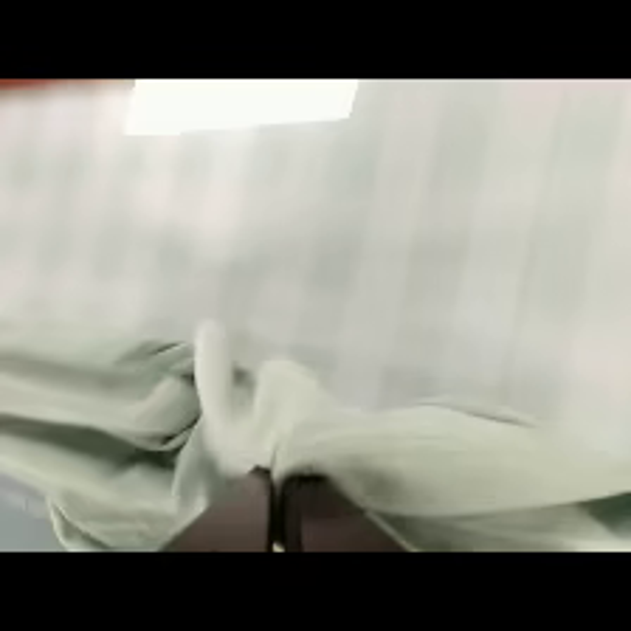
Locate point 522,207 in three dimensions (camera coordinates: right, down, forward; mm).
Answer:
(154, -89, 402)

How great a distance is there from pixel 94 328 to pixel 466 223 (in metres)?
0.331

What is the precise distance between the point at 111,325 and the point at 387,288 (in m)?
0.253

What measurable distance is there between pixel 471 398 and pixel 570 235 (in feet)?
0.374

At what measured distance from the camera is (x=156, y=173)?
56.9cm

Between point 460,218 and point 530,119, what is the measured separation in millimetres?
71

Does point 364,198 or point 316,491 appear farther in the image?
point 364,198

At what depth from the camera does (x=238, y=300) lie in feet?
1.665

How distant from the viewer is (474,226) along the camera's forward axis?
1.368 ft

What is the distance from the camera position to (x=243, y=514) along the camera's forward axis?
0.489 ft

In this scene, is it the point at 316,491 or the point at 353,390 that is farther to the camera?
the point at 353,390

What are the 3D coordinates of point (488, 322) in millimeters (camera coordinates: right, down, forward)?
(136, -18, 409)

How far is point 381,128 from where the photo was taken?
1.495 ft

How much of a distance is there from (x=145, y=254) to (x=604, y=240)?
1.174ft

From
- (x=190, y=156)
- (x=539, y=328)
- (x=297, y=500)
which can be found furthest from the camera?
(x=190, y=156)

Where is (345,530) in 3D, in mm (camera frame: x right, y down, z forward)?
(15, 39, 140)

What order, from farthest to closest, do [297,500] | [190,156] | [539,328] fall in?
1. [190,156]
2. [539,328]
3. [297,500]

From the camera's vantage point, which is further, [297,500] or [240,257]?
[240,257]

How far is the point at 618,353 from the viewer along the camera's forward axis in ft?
1.217

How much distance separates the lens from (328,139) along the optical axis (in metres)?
0.479

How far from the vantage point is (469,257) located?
1.370ft

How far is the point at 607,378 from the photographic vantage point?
37.2cm

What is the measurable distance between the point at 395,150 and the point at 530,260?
0.402 ft
